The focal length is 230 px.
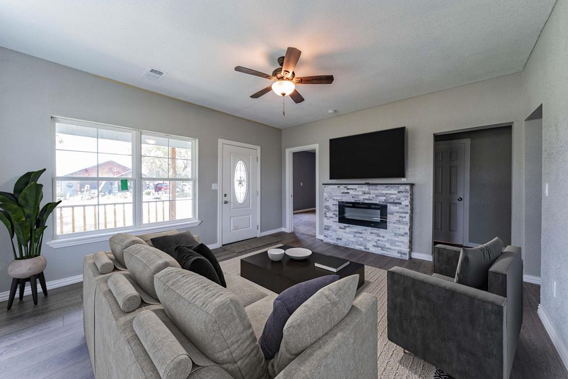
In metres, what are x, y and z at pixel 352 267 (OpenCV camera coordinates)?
(0.75, 0.86, 2.57)

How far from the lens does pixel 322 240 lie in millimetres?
5041

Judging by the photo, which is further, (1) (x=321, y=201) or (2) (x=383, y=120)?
(1) (x=321, y=201)

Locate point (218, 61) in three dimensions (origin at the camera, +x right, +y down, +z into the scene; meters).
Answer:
(-0.77, -1.51, 2.65)

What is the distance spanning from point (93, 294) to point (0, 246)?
210 centimetres

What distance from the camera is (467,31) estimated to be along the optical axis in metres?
2.19

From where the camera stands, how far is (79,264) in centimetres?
295

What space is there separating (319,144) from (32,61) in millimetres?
4478

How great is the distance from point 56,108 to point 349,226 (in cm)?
473

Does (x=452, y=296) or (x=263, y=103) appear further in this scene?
(x=263, y=103)

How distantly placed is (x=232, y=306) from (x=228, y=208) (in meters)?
3.98

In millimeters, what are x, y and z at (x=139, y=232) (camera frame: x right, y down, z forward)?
(-2208, 654, 3476)

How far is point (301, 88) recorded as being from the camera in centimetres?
346

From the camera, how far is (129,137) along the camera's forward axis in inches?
134

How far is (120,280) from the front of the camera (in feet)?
4.20

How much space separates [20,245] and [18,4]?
220 centimetres

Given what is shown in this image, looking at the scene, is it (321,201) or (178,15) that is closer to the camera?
(178,15)

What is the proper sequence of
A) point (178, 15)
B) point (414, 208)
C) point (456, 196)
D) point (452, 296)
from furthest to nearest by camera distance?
1. point (456, 196)
2. point (414, 208)
3. point (178, 15)
4. point (452, 296)

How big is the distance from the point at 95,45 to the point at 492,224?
645 centimetres

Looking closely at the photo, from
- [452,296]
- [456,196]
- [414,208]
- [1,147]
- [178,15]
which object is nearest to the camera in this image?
[452,296]

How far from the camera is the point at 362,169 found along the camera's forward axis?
4.35 meters

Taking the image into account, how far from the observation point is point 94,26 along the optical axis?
6.76 ft

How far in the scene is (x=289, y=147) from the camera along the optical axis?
5.66 metres
